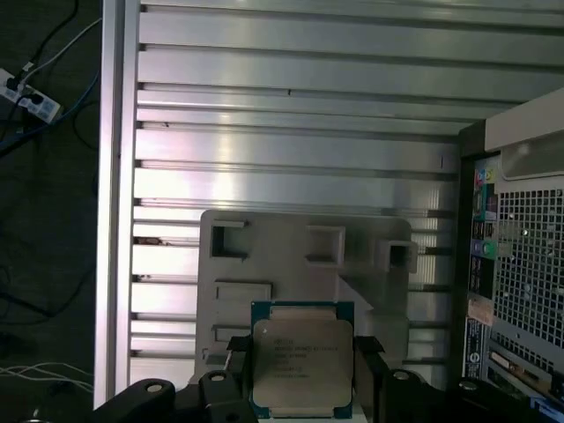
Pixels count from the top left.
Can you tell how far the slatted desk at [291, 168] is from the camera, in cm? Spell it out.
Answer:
thirty-six centimetres
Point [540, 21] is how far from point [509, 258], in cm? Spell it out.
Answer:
twenty-six centimetres
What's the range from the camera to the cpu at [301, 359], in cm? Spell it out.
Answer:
fourteen centimetres
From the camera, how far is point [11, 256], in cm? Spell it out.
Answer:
one hundred sixteen centimetres
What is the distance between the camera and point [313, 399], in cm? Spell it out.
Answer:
fourteen centimetres
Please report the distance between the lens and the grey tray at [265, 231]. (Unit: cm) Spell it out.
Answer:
thirty-six centimetres
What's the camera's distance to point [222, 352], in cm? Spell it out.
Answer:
thirty-five centimetres
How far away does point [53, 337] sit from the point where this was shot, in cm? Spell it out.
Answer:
one hundred seventeen centimetres
